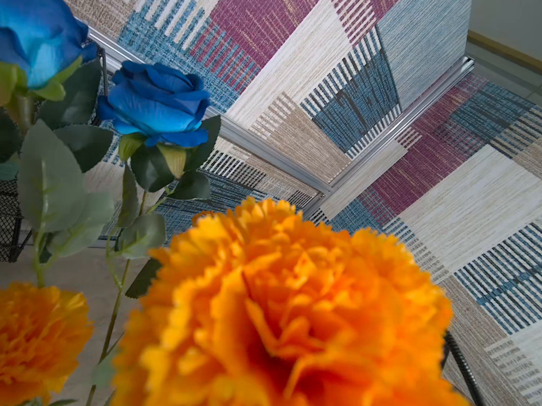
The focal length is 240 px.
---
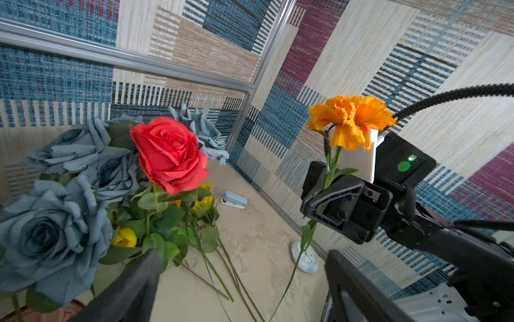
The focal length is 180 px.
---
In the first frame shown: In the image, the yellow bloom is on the left.
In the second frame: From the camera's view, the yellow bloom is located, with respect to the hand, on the right.
